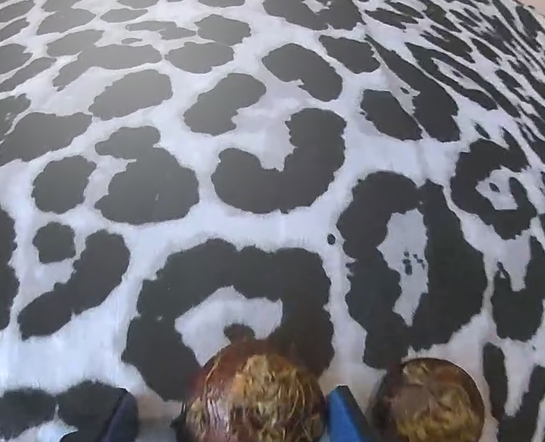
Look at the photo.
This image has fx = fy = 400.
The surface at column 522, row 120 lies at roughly 21.3 centimeters from the camera.
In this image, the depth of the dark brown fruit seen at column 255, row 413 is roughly 9.8 centimeters.
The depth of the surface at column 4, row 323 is 10.7 centimeters.
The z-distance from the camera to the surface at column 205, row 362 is 11.9 centimeters.
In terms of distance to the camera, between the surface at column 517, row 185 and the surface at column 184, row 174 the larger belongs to the surface at column 517, row 185.
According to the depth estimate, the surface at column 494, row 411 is 13.3 centimeters from the camera.
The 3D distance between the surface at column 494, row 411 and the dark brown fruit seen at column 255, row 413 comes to 10.6 centimeters.
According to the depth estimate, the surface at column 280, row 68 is 17.8 centimeters from the camera.
